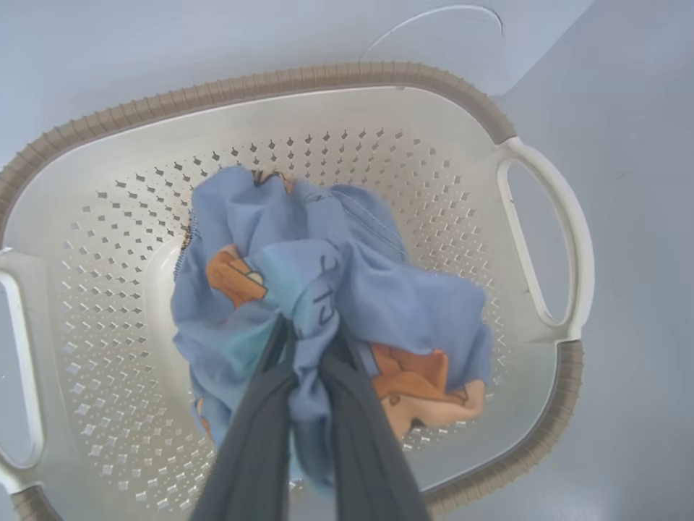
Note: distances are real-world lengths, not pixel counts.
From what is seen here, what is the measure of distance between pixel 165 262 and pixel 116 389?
4.09 inches

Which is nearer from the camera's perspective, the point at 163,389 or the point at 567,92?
the point at 163,389

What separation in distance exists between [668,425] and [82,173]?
0.478m

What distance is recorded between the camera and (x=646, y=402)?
0.312 metres

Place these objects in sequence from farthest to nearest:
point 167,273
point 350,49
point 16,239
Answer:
point 167,273, point 350,49, point 16,239

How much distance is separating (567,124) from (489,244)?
0.717 feet

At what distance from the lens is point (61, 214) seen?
0.179 m

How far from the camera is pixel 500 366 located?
21.8cm

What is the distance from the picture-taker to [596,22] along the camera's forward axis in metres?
0.377

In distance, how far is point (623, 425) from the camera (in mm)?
307

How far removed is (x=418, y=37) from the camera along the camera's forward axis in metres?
0.221

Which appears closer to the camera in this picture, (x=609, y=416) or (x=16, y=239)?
(x=16, y=239)

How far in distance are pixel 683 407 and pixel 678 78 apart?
1.095 ft

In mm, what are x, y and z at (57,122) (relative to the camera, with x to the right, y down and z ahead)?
(-181, -86, 201)

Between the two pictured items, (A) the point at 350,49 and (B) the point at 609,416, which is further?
(B) the point at 609,416

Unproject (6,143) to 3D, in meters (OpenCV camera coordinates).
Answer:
(-0.222, -0.077, 0.205)

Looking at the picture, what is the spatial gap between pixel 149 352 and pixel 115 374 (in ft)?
0.134

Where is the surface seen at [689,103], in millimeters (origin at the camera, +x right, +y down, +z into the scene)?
(360, -165, 371)

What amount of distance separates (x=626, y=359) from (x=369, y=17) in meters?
0.343

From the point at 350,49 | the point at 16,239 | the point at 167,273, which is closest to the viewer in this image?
the point at 16,239

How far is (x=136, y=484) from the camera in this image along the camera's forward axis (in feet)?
0.633

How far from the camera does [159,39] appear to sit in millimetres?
167

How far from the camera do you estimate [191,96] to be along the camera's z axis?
0.172 metres
